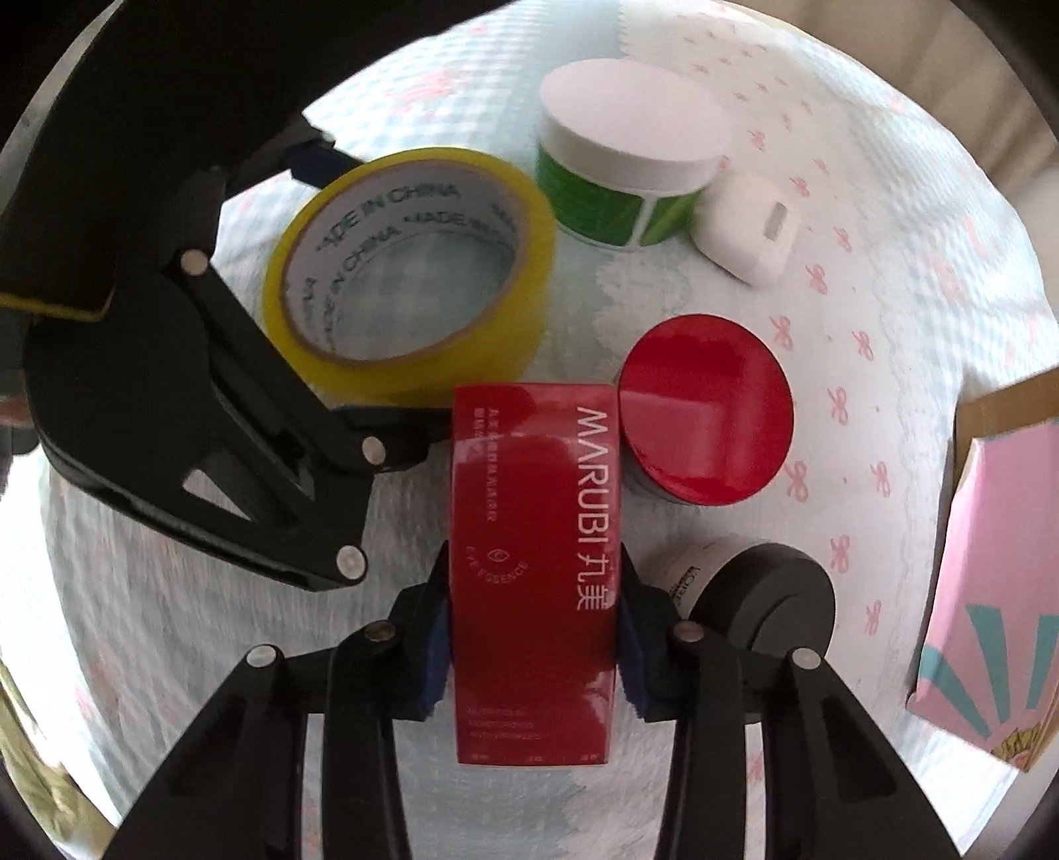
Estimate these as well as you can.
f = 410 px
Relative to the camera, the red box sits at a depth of 8.9 centimeters.
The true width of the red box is 3.9 centimeters.
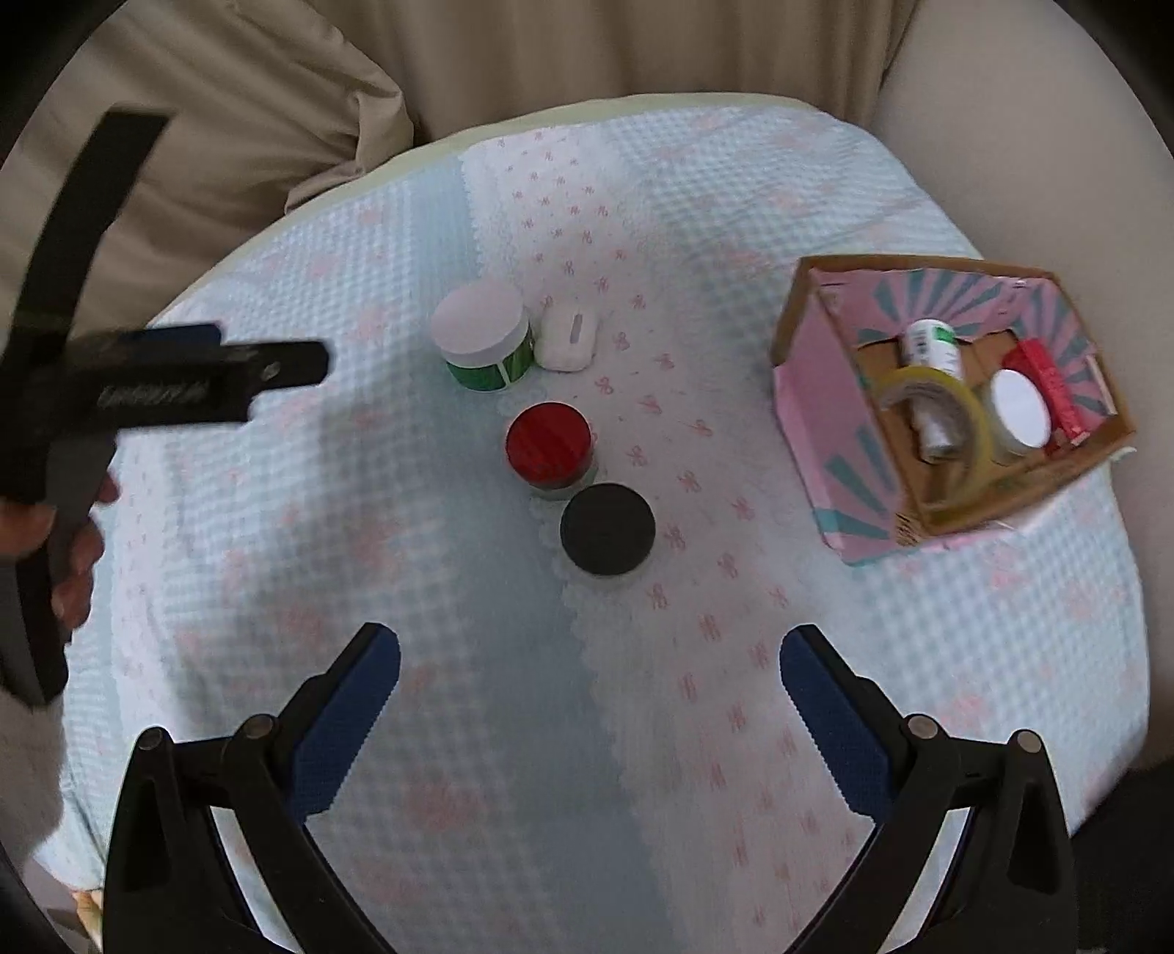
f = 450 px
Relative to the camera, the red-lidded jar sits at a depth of 26.8 centimeters.
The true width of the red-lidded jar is 5.6 centimeters.
